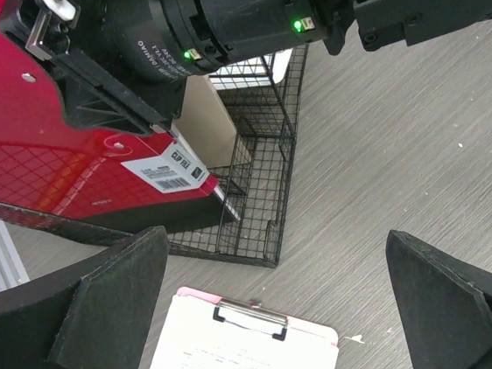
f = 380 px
On which side, left or right, of the fingers is the pink clipboard near <239, 354>? Answer: left
How far is it, along the gripper's heading, from the fingertips to the pink clipboard near <239, 354>? Give it in millimeters. Number only. Answer: 58
